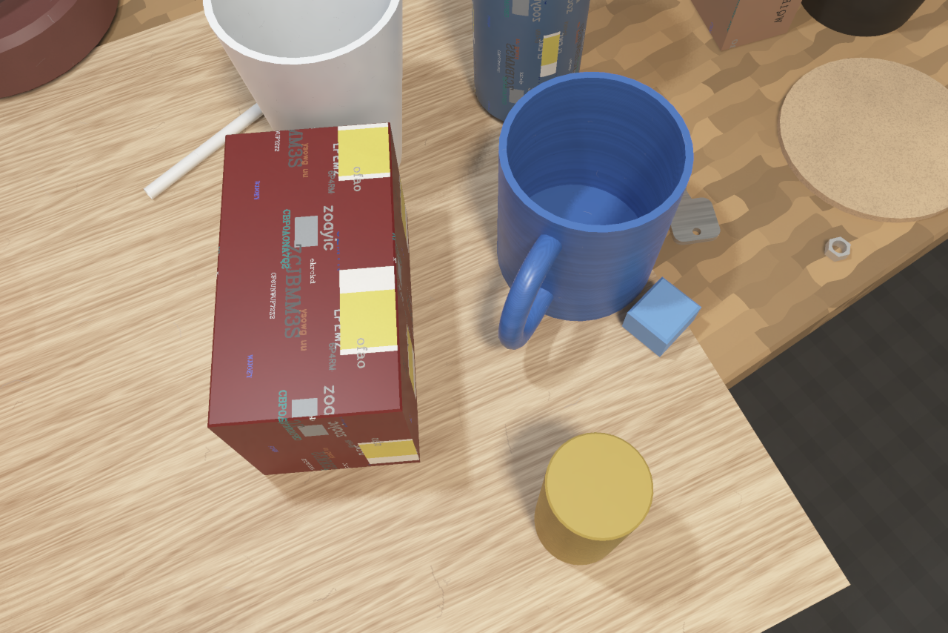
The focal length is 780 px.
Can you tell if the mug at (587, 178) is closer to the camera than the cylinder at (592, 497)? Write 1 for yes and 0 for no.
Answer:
0
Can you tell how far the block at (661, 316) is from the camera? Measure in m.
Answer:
The block at (661, 316) sits about 0.336 metres away.
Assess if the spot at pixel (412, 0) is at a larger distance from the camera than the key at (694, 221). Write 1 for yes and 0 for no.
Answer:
1
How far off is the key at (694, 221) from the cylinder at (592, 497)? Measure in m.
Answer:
Approximately 0.171 metres.
